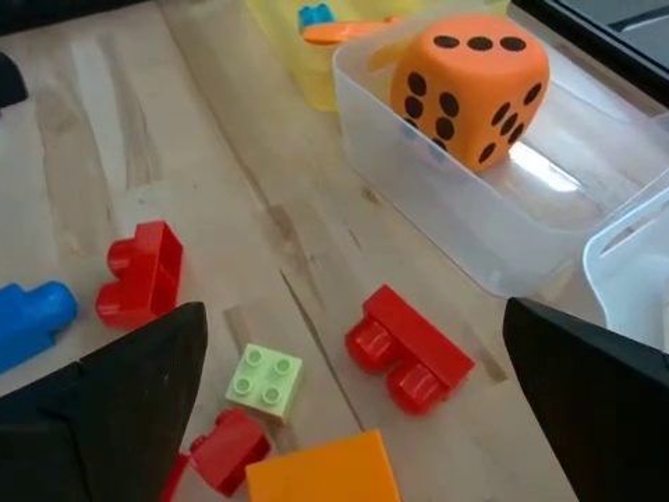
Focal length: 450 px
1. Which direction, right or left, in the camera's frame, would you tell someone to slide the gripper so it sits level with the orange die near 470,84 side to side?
right
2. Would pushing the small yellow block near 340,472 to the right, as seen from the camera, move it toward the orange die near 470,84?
yes
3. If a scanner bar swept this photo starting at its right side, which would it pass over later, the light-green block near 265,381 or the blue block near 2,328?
the blue block
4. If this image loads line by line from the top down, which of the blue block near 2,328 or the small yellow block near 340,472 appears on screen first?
the blue block
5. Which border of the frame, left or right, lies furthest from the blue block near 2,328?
right
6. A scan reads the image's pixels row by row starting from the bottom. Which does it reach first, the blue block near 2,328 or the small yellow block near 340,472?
the small yellow block
